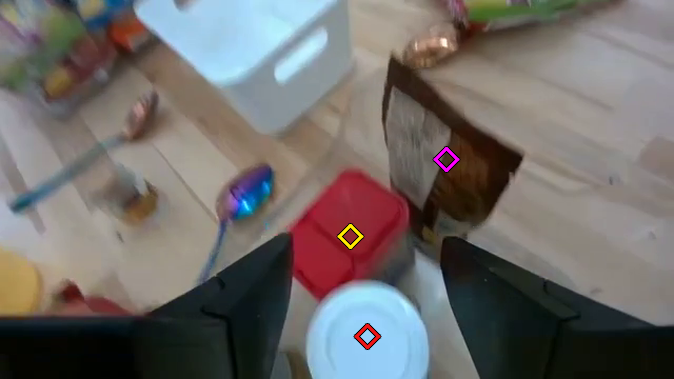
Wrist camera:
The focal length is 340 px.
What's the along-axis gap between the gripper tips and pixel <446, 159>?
6.4 centimeters

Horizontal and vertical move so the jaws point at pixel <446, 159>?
4.2 centimeters to the right / 1.2 centimeters up

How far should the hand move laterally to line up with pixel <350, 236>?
0.4 centimeters to the left

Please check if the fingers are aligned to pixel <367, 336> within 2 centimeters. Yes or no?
no

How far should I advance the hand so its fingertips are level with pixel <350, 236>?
5.6 centimeters

